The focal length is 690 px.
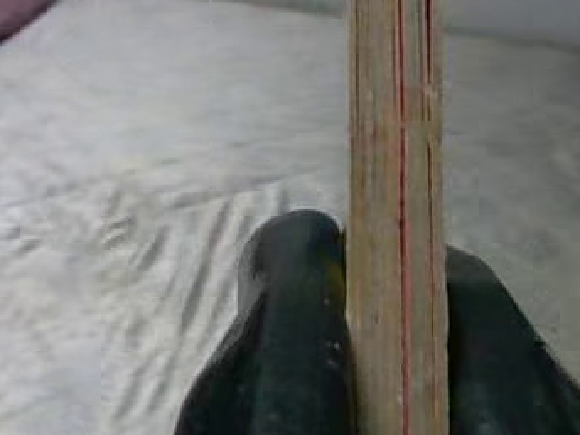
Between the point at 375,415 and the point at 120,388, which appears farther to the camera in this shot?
the point at 120,388

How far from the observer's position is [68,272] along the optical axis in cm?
65.9

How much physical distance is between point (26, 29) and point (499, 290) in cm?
126.4

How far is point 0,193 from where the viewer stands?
764mm

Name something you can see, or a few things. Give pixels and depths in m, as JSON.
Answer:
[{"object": "book", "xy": [385, 115], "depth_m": 0.071}]

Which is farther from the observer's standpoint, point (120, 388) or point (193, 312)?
point (193, 312)

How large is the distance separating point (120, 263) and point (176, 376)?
0.162m

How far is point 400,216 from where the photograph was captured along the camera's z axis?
0.067 meters

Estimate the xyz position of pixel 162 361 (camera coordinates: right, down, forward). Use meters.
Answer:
(-0.105, 0.119, 0.574)

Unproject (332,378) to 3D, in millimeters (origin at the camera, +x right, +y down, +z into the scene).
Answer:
(4, 15, 62)

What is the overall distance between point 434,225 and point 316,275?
0.014 meters

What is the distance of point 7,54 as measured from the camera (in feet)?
3.586

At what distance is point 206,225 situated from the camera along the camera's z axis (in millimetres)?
749

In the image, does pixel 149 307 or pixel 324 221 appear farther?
pixel 149 307

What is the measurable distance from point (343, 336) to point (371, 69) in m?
0.029

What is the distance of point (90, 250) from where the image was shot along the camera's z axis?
693 millimetres

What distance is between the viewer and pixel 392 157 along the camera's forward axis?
6.9 centimetres

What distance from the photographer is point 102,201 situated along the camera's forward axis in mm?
769
